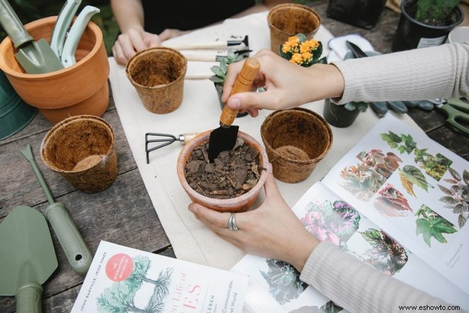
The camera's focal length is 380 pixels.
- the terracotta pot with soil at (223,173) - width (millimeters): 114
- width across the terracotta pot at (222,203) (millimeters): 115
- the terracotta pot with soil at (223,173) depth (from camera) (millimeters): 538
